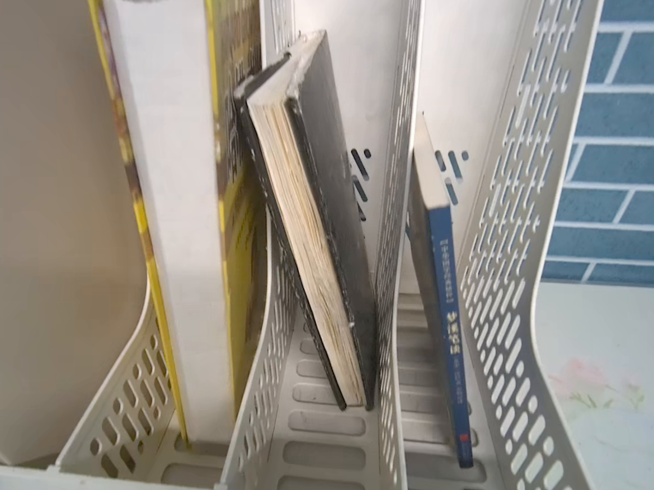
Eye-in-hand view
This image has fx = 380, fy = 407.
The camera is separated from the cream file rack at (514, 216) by 273 millimeters.
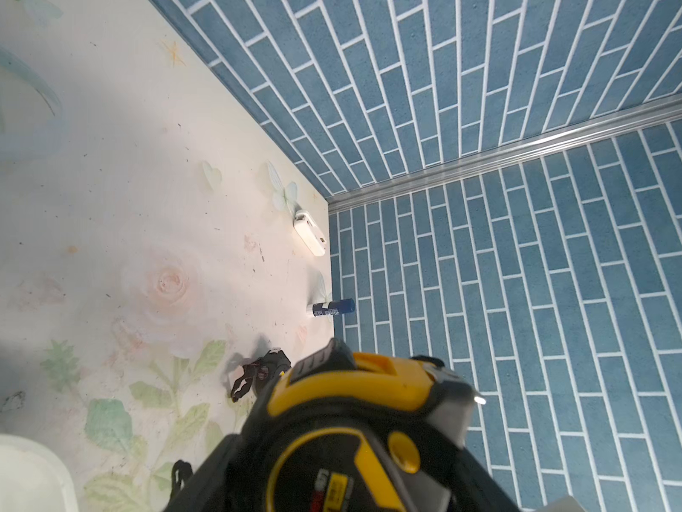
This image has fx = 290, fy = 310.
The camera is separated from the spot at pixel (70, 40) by 254 millimeters.
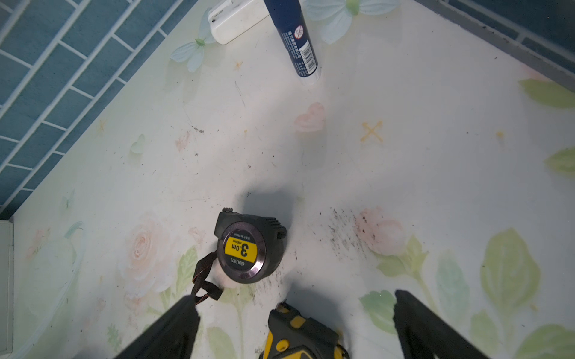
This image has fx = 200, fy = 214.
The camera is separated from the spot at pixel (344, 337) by 172 millimeters.
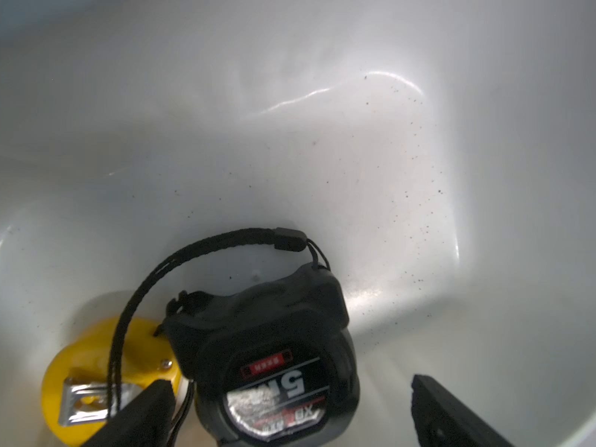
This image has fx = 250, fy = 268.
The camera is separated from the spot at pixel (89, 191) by 106 millimeters.
